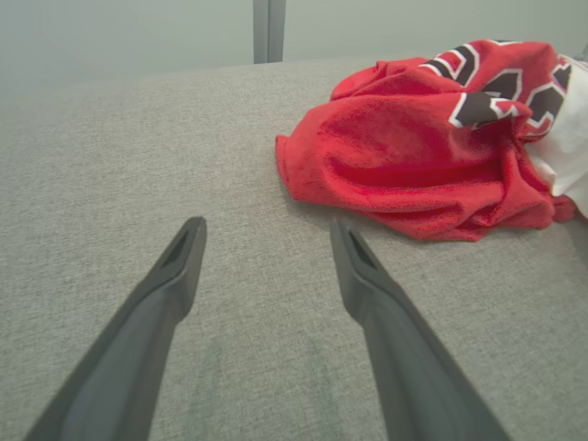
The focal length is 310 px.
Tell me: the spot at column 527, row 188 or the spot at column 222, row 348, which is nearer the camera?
The spot at column 222, row 348.
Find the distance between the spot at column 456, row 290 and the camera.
Around 17.8 centimeters.
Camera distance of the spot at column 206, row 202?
Around 19.6 centimeters.
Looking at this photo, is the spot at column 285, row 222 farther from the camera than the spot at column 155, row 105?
No.
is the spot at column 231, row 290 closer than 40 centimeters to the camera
Yes.
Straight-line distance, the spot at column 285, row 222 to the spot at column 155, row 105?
Around 17.6 centimeters.
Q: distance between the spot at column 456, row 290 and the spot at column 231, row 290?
Around 12.0 centimeters.
